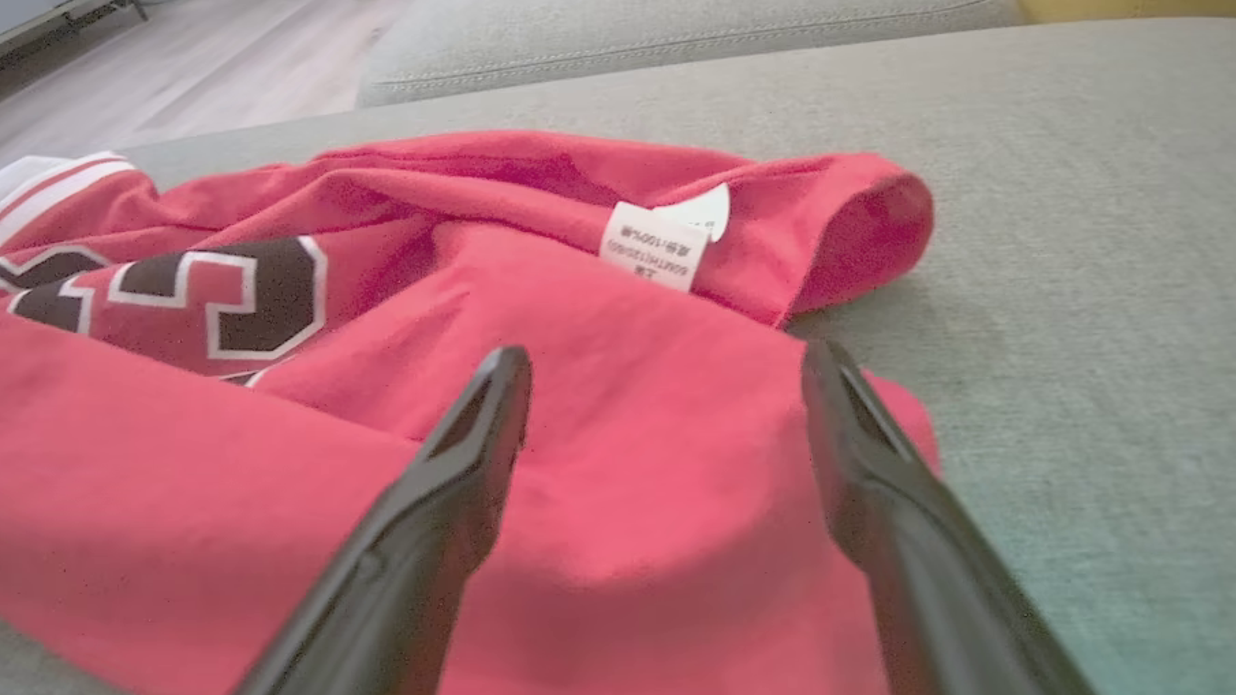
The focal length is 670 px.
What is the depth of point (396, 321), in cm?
16.0
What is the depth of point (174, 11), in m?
2.490
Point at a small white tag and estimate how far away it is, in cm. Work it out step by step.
Location: (652, 245)
Opposite edges: (607, 230), (698, 262)
Span in pixels = √((698 - 607)² + (262 - 230)²) = 96 px
Real span ≈ 2.4 cm
Depth = focal length · real span / span in pixels = 670 · 2.4 / 96 = 16.8 cm
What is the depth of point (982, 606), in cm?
6.3
